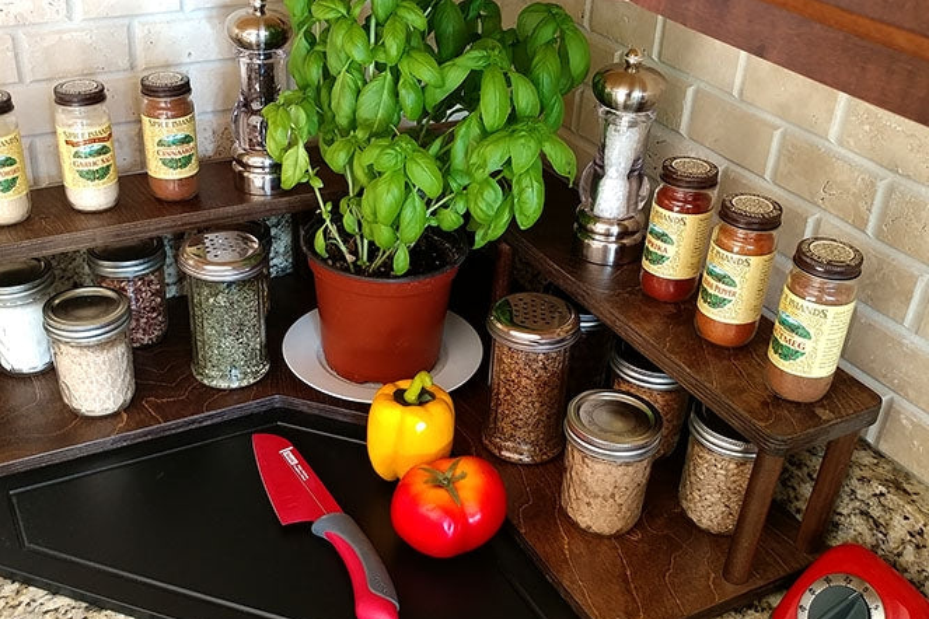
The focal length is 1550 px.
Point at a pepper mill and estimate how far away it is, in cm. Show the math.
Location: (617, 164)
Edges: (603, 262), (634, 49)
Size in the image = √((634 - 603)² + (262 - 49)²) = 215 px
Physical size ≈ 16.8 cm
Distance from the camera = focal length · physical size / size in the image = 1550 · 16.8 / 215 = 121.1 cm
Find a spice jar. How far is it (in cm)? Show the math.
Location: (528, 376)
Edges: (520, 462), (535, 293)
Size in the image = √((535 - 520)² + (462 - 293)²) = 170 px
Physical size ≈ 13.3 cm
Distance from the camera = focal length · physical size / size in the image = 1550 · 13.3 / 170 = 121.3 cm
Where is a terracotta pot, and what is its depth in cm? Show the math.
Location: (383, 315)
Edges: (321, 335), (449, 296)
Size in the image = √((449 - 321)² + (335 - 296)²) = 134 px
Physical size ≈ 10.9 cm
Distance from the camera = focal length · physical size / size in the image = 1550 · 10.9 / 134 = 126.1 cm
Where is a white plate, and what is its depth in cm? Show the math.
Location: (334, 384)
Edges: (286, 360), (481, 356)
Size in the image = √((481 - 286)² + (360 - 356)²) = 195 px
Physical size ≈ 16.9 cm
Distance from the camera = focal length · physical size / size in the image = 1550 · 16.9 / 195 = 134.3 cm
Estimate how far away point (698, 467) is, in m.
1.16
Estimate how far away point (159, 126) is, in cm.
124.6
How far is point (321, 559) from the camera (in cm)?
115.1
